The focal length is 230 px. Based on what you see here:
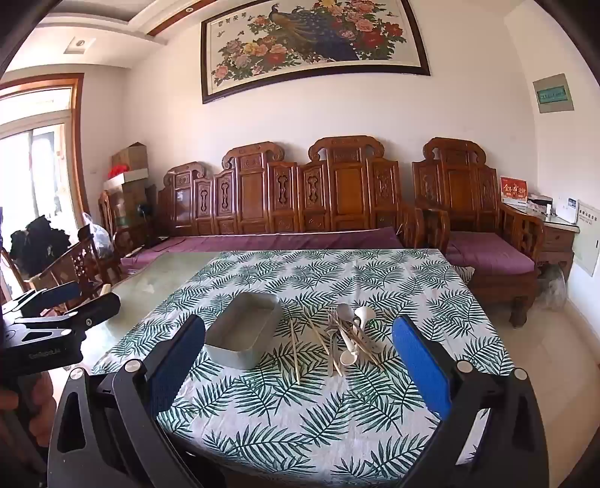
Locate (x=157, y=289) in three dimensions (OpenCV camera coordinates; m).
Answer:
(-0.543, 0.140, 0.761)

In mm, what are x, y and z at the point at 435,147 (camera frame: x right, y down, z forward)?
(943, -733, 1271)

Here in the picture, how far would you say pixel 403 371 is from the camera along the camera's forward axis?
36.3cm

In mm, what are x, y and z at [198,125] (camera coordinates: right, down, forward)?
(-883, -1126, 1665)

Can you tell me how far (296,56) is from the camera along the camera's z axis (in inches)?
49.85

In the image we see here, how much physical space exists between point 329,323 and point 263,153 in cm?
144.6

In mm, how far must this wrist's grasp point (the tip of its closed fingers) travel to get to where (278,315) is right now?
430

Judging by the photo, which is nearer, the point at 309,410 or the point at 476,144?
the point at 309,410

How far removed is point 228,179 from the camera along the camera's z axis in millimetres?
1725

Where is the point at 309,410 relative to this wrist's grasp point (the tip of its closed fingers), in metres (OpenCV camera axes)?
(0.017, 0.222, 0.190)

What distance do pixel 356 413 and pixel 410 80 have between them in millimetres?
1871

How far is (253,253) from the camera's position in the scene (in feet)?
3.32

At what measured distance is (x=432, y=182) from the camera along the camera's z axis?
1.34 m

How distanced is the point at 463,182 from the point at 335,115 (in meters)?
1.02

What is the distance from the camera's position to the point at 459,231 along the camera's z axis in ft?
4.21

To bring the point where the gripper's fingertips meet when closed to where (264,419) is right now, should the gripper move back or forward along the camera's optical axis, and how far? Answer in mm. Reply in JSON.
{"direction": "forward", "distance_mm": 176}

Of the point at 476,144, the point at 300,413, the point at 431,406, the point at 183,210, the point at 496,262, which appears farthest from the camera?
the point at 183,210

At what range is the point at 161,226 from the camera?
1970mm

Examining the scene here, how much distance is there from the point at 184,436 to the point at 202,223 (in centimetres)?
178.9

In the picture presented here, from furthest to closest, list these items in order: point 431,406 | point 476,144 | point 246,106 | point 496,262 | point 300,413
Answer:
point 246,106 > point 476,144 > point 496,262 > point 300,413 > point 431,406

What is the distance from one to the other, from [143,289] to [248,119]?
144.7cm

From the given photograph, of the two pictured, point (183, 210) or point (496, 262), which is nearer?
point (496, 262)

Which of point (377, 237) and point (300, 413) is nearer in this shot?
point (300, 413)

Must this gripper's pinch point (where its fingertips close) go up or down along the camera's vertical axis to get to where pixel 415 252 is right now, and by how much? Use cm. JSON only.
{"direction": "up", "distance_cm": 4.1}

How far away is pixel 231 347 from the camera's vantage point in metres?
0.48

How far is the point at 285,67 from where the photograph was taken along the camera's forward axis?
132.2 centimetres

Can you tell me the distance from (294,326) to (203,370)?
0.24 m
